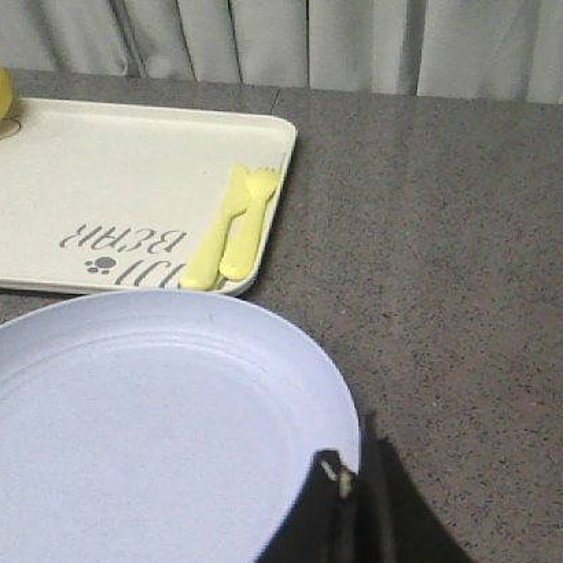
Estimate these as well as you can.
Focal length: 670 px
left/right shift for the pale blue plate located at x=102, y=468 (m; positive means right)	-0.126
remaining end effector advance to the pale blue plate located at x=102, y=468 (m)	0.195
